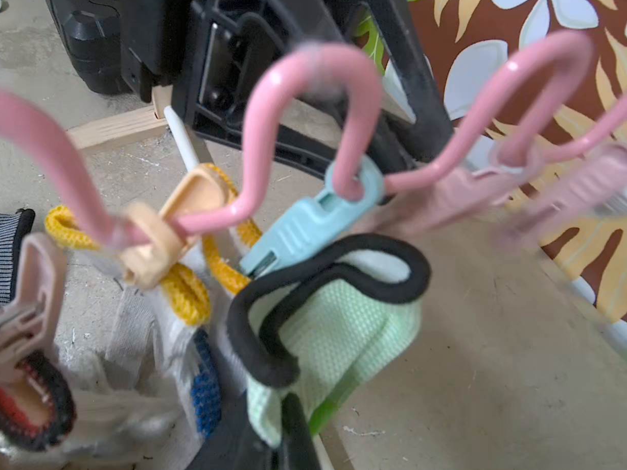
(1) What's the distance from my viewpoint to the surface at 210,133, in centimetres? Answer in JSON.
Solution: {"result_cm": 12.5}
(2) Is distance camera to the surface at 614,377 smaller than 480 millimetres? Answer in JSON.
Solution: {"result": true}
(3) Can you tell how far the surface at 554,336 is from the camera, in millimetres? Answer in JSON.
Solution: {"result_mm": 330}
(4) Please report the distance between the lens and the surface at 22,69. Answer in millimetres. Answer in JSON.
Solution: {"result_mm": 349}
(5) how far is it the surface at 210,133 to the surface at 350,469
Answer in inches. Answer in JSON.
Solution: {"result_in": 9.0}
